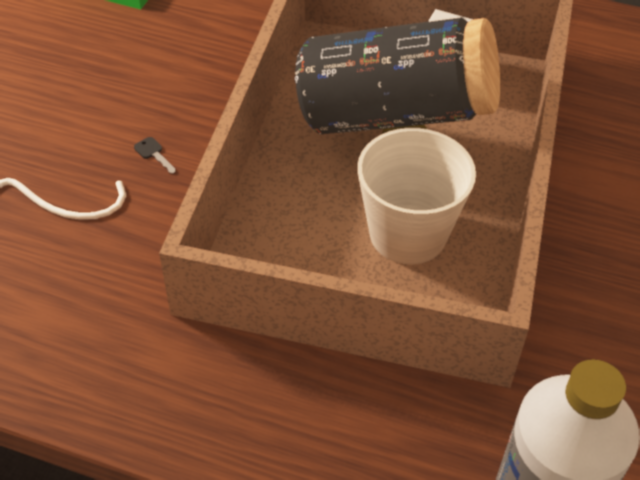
Input: Estimate the extra distance from the camera to the jar at (399, 76) compared with the bottle at (573, 428).
Output: by 216 mm
Input: Camera-wise, the cup at (413, 184) or the point at (279, 416), which is closer?
Output: The point at (279, 416), it seems.
Input: Roughly how far is the jar at (399, 76) from the bottle at (573, 428) in the actual scene?
Output: 325 mm
Input: Need depth of the key at (153, 151) from the camera.
Output: The depth is 853 mm.
Input: what depth is the point at (384, 279) at
Output: Estimated at 767 mm.
Input: Tell which is farther away: the point at (311, 157) or the point at (208, 387).
Output: The point at (311, 157) is more distant.
